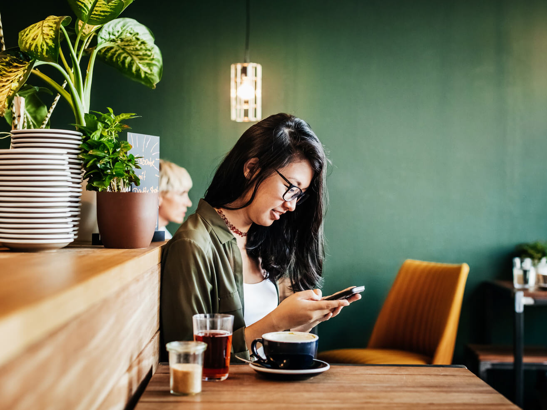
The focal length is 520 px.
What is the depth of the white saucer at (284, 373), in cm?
109.9
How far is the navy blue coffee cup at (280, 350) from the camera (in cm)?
112.3
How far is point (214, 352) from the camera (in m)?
1.081
